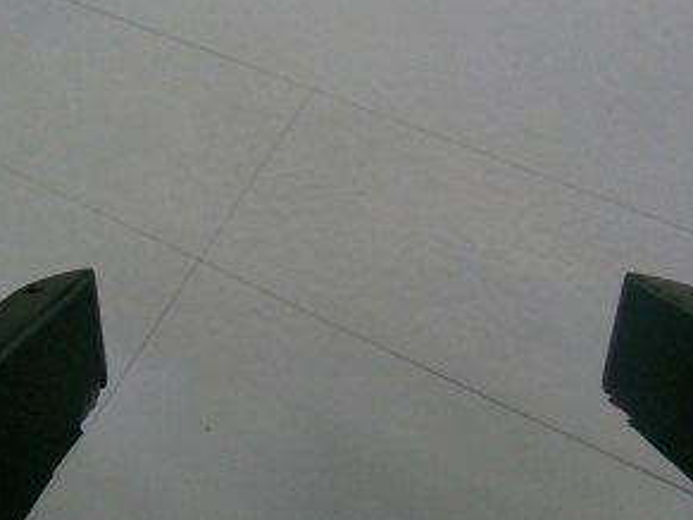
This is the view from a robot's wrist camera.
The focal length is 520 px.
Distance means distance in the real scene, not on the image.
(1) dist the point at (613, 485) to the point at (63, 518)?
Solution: My estimate is 6.6 inches.
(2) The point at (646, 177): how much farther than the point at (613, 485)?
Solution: My estimate is 2.0 inches.
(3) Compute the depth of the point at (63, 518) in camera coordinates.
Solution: About 5.8 inches.
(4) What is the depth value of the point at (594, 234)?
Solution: Approximately 8.0 inches.
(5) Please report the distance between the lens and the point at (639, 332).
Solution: It's 3.5 inches away.
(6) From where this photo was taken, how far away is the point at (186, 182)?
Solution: I'd say 8.0 inches.
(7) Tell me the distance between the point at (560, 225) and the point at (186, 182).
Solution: Best guess: 5.8 inches.
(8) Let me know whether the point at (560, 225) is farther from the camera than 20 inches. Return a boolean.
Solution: False
